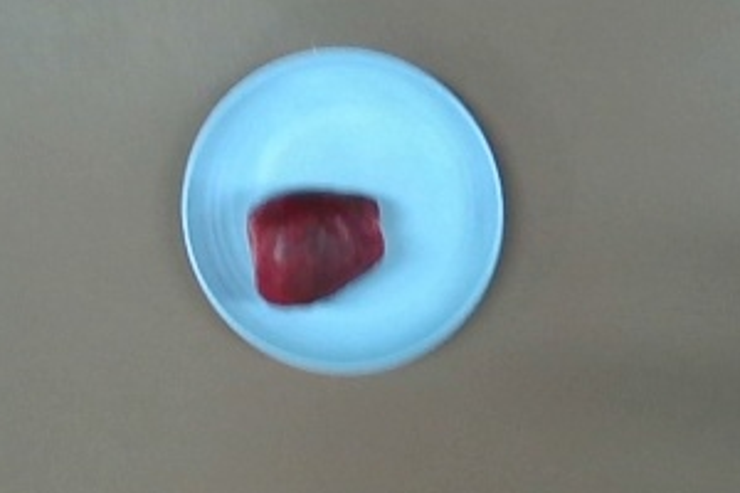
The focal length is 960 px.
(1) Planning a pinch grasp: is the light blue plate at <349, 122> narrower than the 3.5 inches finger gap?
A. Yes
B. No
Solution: B. No
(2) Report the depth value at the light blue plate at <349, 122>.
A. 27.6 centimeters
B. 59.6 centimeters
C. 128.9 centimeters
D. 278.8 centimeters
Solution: B. 59.6 centimeters
